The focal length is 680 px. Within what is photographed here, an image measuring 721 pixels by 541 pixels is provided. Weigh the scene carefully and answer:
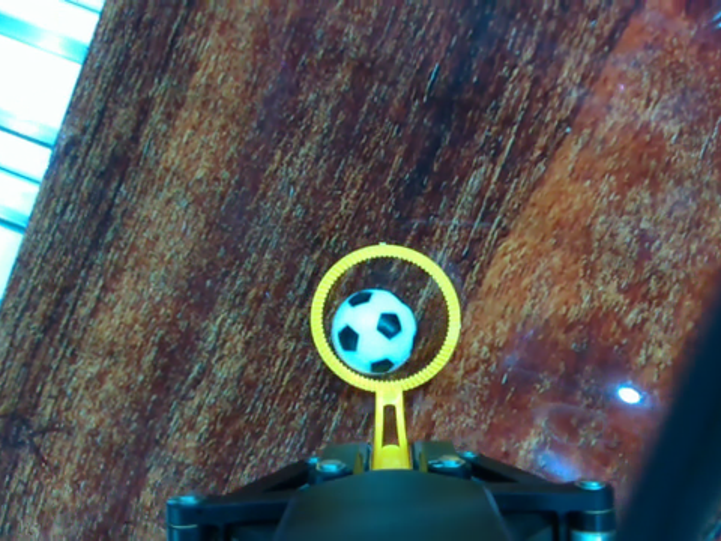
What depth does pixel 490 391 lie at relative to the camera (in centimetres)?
29.8

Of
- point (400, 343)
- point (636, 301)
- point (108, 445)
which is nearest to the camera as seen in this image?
point (400, 343)

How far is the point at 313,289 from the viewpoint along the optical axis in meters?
0.302

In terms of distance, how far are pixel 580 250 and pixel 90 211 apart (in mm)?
216

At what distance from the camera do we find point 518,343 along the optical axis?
29.6 cm

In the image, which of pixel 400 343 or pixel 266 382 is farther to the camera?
pixel 266 382

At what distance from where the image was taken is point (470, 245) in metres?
0.296

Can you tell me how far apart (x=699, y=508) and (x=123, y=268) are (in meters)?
0.277

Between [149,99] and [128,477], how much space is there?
0.169 meters

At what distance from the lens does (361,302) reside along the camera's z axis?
0.271m

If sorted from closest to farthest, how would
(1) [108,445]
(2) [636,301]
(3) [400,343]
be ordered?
(3) [400,343] < (2) [636,301] < (1) [108,445]

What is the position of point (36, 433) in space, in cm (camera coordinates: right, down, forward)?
(-14.7, 7.4, 31.6)

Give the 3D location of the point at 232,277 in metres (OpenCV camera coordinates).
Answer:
(-0.057, 0.003, 0.305)

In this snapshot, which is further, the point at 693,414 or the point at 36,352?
the point at 36,352

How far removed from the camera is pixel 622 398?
294mm

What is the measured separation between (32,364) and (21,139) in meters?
0.100

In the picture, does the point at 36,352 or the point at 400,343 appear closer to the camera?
the point at 400,343

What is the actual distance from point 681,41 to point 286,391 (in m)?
0.228

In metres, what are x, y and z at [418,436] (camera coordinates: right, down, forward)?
(0.026, 0.074, 0.302)

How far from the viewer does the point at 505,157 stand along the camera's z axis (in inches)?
11.50

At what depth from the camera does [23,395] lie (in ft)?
1.035

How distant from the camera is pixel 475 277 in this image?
0.296 metres

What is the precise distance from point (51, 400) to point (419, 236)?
0.182 m
